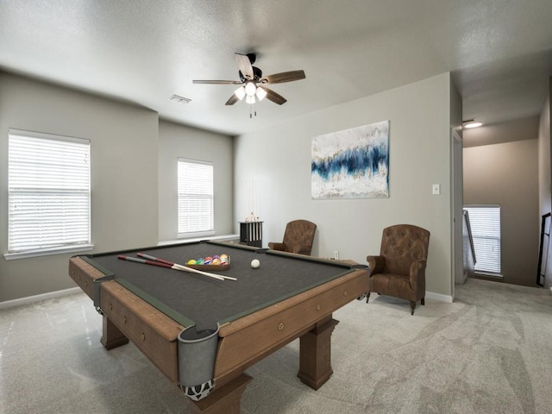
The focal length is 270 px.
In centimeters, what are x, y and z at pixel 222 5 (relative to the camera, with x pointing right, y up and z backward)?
(-42, 158, -211)

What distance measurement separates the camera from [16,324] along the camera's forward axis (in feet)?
9.00

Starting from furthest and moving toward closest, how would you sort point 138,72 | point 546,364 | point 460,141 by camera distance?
point 460,141
point 138,72
point 546,364

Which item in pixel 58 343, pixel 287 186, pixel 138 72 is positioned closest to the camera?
pixel 58 343

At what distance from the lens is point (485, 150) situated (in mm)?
6008

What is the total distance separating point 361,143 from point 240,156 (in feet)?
9.44

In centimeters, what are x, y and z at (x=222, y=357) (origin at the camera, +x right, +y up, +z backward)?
(-18, -49, -88)

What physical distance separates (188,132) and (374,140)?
3541mm

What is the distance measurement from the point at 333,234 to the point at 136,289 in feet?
11.0

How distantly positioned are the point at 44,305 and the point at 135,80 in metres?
2.96

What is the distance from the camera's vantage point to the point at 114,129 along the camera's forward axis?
13.2 ft

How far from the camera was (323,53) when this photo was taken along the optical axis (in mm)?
2762

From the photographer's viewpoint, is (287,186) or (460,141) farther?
(287,186)

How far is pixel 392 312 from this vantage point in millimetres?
2965

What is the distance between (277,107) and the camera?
169 inches

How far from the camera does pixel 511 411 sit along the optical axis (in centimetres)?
154

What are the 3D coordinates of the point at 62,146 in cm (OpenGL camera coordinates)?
(-285, 81, -359)

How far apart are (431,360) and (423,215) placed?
185 centimetres

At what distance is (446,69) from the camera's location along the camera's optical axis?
3.11m

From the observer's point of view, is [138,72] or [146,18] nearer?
[146,18]

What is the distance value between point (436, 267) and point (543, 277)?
2354mm

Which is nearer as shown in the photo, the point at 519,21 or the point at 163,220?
the point at 519,21

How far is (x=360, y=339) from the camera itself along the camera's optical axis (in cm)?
238
